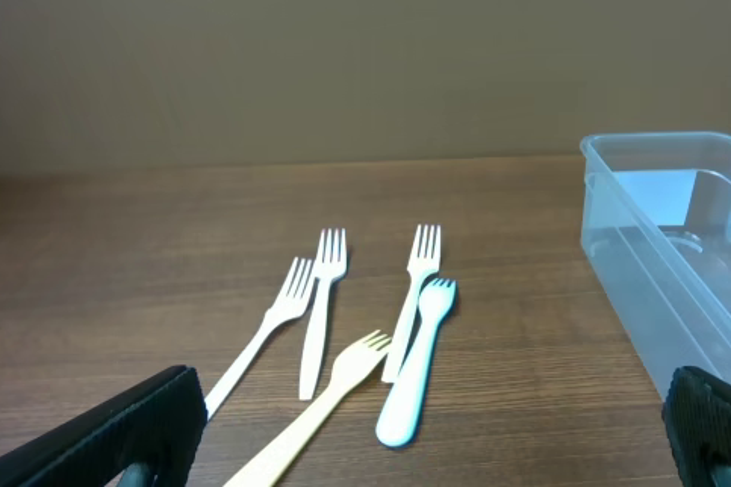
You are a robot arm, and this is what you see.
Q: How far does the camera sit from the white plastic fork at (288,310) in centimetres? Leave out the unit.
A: 37.6
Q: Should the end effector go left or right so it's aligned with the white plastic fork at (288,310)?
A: left
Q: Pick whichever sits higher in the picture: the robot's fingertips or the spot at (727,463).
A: the robot's fingertips
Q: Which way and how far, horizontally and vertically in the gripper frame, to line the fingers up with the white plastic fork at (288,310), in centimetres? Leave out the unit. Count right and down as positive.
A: (-11.5, 15.8)
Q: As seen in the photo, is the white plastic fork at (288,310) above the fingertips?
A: yes
